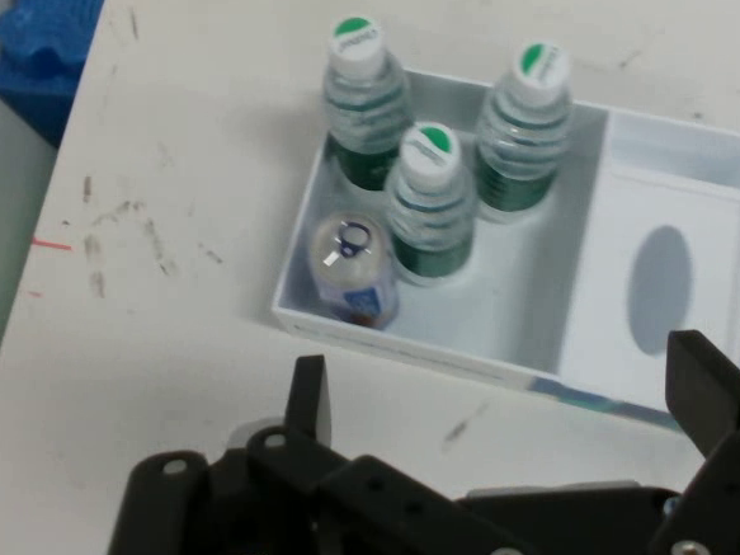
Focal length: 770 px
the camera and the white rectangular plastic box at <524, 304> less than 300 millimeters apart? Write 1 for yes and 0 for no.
0
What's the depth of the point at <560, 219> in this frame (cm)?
Relative to the camera, the point at <560, 219> sits at a depth of 59.5 centimeters.
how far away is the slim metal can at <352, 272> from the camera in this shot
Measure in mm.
The slim metal can at <352, 272> sits 458 millimeters from the camera.
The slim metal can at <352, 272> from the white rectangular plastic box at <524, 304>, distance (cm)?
The 3D distance between the slim metal can at <352, 272> and the white rectangular plastic box at <524, 304> comes to 17.6 centimeters.
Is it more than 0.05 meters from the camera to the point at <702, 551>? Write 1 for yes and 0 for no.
1
